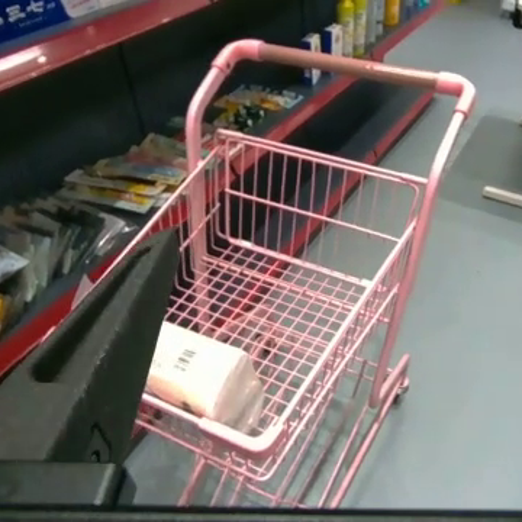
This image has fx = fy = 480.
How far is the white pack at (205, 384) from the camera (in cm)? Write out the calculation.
Actual span ≈ 7.5 cm
Endpoints: (195, 413), (221, 342)
Span in the image = √((221 − 195)² + (413 − 342)²) = 76 px
Distance from the camera = focal length × actual span ÷ span in the image = 480 × 7.5 ÷ 76 = 47.4 cm
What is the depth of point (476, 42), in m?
2.790
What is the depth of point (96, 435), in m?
0.082
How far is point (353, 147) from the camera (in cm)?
184.9
